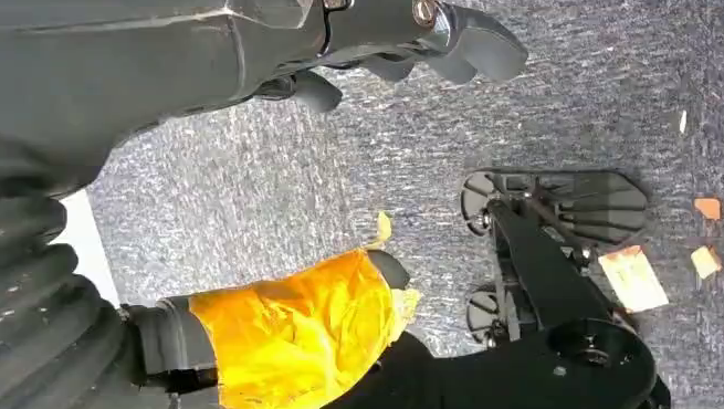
Does the camera see the point at [118, 283] at a greater distance than the point at [292, 238]?
A: Yes
B: No

A

What's the depth of the point at [548, 150] in this frame?
A: 58.0cm
B: 27.6cm

A

how far the point at [494, 203] from the point at [118, 283]
A: 798.8cm
B: 207.2cm
C: 105.5cm
D: 406.8cm

C

Between the point at [350, 109] and the point at [494, 203], which is at greater depth?
A: the point at [350, 109]
B: the point at [494, 203]

A

